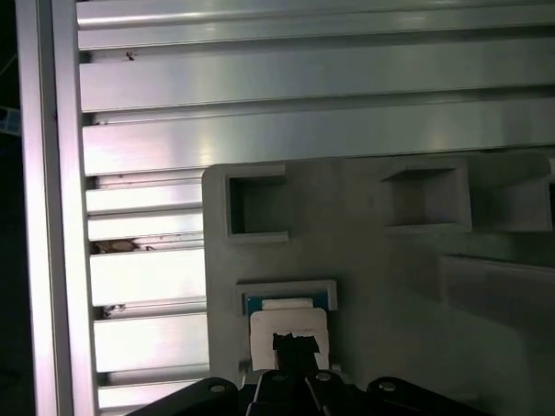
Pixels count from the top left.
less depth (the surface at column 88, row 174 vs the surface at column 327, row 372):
the surface at column 327, row 372
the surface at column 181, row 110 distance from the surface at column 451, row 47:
18cm
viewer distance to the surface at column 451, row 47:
24cm
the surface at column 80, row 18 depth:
23cm
